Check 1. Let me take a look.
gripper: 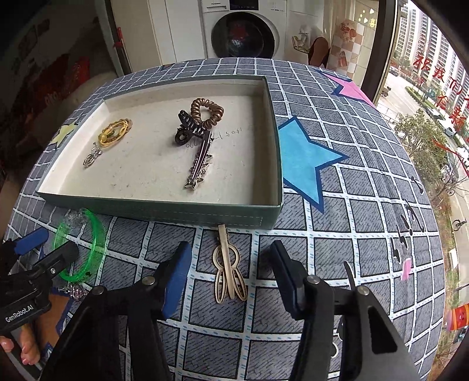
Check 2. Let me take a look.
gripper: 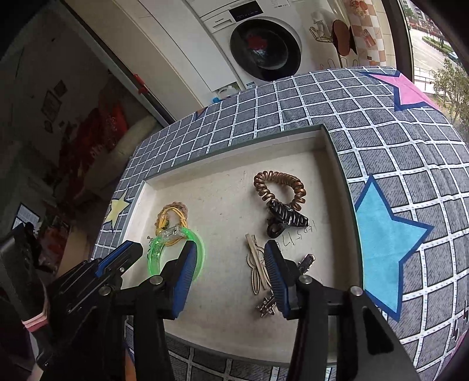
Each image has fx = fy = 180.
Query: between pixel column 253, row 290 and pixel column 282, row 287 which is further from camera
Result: Pixel column 253, row 290.
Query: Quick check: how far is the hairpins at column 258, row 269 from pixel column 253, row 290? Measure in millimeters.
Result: 20 mm.
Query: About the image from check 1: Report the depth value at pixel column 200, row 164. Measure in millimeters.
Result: 158 mm.
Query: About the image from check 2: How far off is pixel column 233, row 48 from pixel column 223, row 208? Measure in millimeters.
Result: 1251 mm.
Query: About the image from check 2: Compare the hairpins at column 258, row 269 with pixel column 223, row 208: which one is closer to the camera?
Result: The hairpins at column 258, row 269.
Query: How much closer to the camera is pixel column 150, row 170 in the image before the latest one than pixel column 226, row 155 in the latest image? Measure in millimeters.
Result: 54 mm.
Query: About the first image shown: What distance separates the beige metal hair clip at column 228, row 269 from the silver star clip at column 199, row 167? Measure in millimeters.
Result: 90 mm.
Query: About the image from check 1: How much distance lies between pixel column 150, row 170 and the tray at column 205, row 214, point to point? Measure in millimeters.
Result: 90 mm.
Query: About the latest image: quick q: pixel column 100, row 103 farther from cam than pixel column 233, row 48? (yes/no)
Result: Yes.
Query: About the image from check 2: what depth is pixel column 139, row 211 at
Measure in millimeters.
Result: 275 mm.
